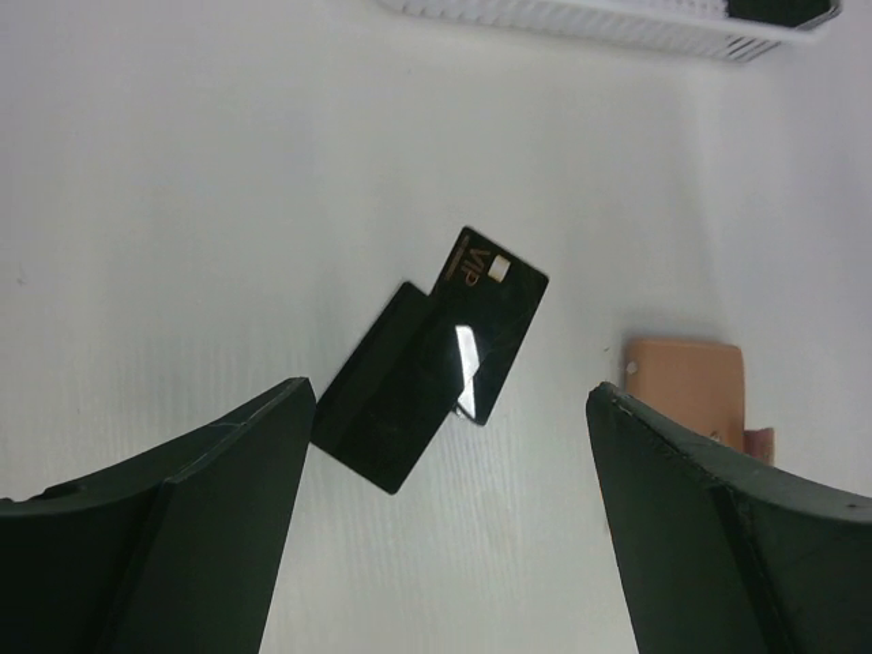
(1) Relative to the small white square at (500,265), is the gripper on the right or the left in this photo?
Solution: left
(2) Horizontally in the image, which side of the gripper is the dark card at (492,292) on?
Solution: right
